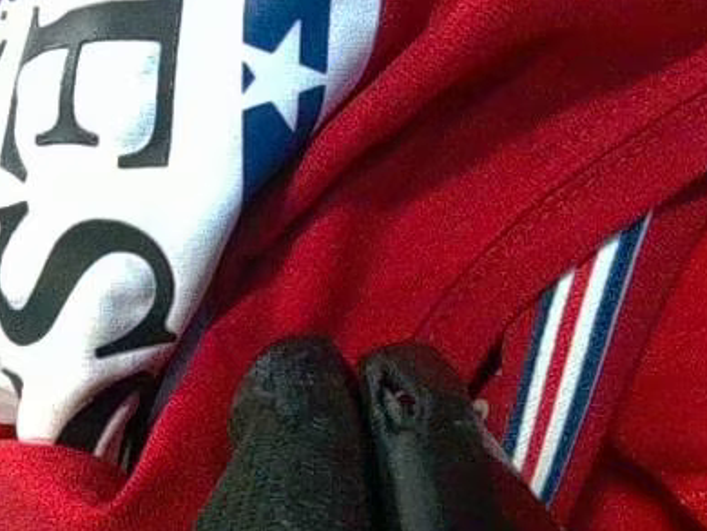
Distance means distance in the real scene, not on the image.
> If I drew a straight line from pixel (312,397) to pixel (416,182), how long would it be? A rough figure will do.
0.04 m
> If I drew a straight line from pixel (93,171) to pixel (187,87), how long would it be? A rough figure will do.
0.02 m
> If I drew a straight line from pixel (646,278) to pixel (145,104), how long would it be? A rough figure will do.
0.07 m
